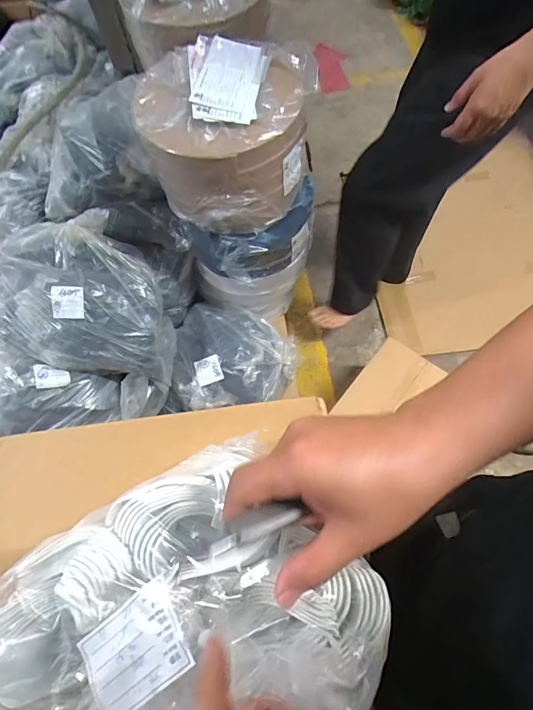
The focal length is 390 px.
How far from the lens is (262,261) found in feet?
3.16

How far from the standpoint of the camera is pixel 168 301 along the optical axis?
3.461ft

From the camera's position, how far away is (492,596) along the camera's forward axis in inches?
9.82

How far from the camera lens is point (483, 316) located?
1.53 m

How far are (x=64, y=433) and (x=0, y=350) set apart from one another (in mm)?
673

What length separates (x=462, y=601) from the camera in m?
0.27

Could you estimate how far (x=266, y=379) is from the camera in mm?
1112

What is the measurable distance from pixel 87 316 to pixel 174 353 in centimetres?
27.8

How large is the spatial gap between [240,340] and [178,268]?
0.870 feet

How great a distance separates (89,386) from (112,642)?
2.540ft

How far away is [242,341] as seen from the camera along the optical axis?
1.08m

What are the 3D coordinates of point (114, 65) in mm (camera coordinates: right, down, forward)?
(-435, -828, 1113)

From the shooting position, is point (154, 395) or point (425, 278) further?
point (425, 278)

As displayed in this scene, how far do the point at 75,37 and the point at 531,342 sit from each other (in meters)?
1.50

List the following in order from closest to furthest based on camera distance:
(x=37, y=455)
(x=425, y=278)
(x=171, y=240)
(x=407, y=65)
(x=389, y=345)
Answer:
1. (x=37, y=455)
2. (x=171, y=240)
3. (x=389, y=345)
4. (x=425, y=278)
5. (x=407, y=65)

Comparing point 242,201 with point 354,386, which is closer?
point 242,201

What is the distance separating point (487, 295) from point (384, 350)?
695 mm

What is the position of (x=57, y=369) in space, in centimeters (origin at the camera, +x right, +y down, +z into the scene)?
(-49.1, 3.5, 91.3)

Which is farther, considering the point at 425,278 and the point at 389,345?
the point at 425,278

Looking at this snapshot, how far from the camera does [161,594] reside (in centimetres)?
24.2

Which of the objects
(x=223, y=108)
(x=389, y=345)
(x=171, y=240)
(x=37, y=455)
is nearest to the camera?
(x=37, y=455)

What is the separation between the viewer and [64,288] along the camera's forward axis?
85.4 centimetres

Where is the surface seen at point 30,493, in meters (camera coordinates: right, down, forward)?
(-0.223, 0.131, 0.367)
